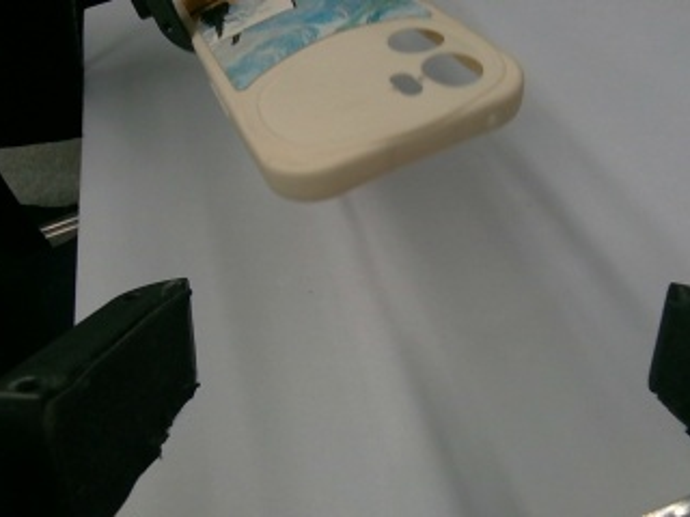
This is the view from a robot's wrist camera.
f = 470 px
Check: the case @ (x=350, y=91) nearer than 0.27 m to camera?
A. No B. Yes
B
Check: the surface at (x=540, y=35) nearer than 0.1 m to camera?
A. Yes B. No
B
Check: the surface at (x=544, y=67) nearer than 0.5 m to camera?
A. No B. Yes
B
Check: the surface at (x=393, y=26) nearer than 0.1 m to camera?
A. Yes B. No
B
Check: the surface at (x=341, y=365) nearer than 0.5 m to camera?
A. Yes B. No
A
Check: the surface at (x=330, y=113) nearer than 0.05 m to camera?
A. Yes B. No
B
